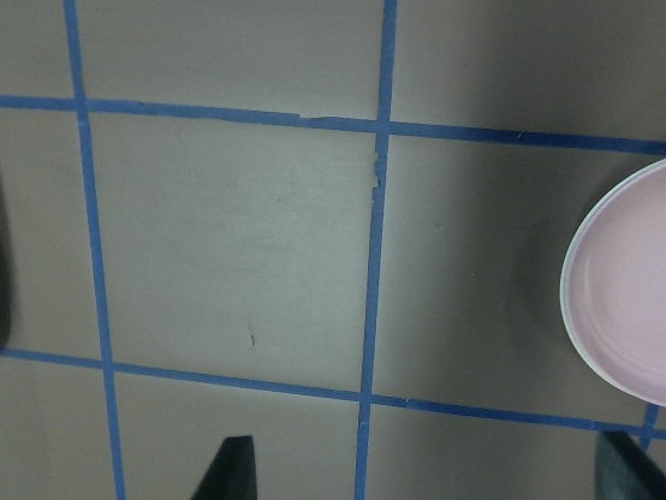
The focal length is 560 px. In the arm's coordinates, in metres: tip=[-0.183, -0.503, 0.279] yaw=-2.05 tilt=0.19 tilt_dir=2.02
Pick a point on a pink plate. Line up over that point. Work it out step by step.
Pink plate: at (654, 259)
Where the gripper would land: (438, 221)
Error right in the image ≈ 0.163 m
Error up in the image ≈ -0.026 m
Image right, in the arm's axes = (cos(yaw), sin(yaw)) = (cos(-2.05), sin(-2.05)) = (-0.461, -0.887)
Image up, in the arm's axes = (-sin(yaw), cos(yaw)) = (0.887, -0.461)
Move = error right × image right + error up × image up = 0.163 × (-0.461, -0.887) + (-0.026) × (0.887, -0.461) = (-0.098, -0.133) m
Target = tip + move = (-0.183, -0.503) + (-0.098, -0.133) = (-0.281, -0.636) m
Distance to move = √((-0.098)² + (-0.133)²) = 0.165 m
Lined up before the move (within 0.02 m)? 0.165 ≥ 0.02, so no
